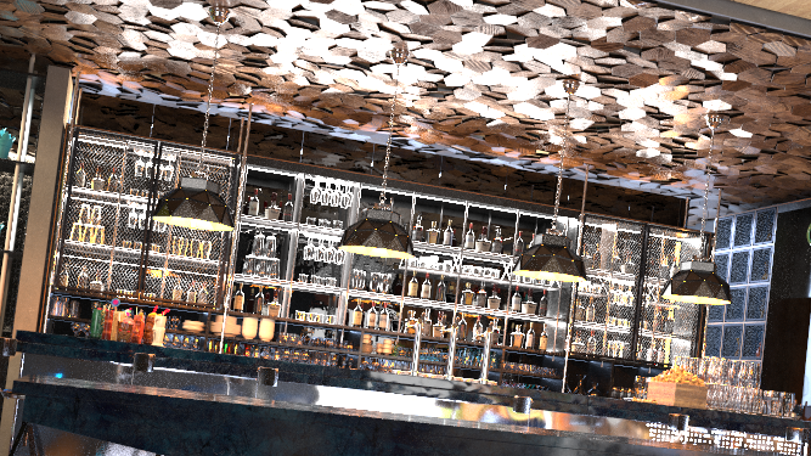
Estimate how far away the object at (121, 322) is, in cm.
752.0
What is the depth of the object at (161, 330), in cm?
738.9
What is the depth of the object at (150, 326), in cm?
749.6
